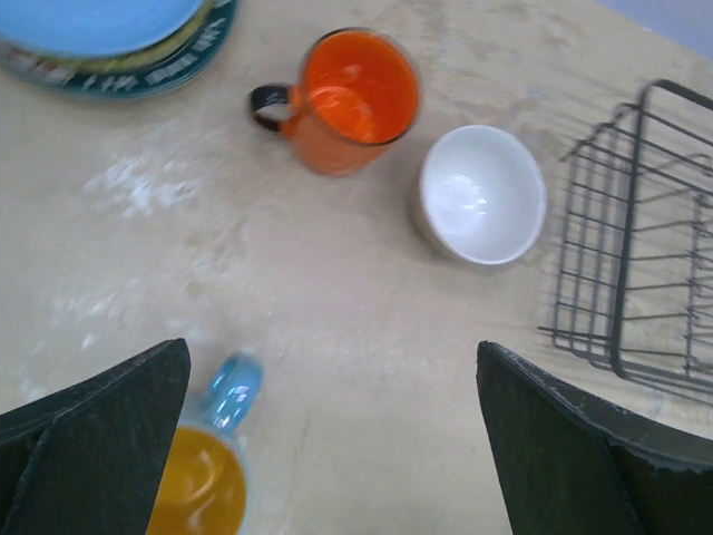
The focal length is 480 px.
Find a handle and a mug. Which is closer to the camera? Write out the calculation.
Handle: at (228, 396), depth ~ 27.5 cm
Mug: at (353, 100), depth ~ 40.7 cm
Depths: 27.5 < 40.7
Answer: handle
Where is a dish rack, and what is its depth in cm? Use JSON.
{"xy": [684, 307], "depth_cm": 52.7}
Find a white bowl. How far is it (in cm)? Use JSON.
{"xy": [481, 186], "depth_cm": 43.7}
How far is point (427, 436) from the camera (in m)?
0.420
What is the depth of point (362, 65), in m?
0.372
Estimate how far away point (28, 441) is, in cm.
7.6
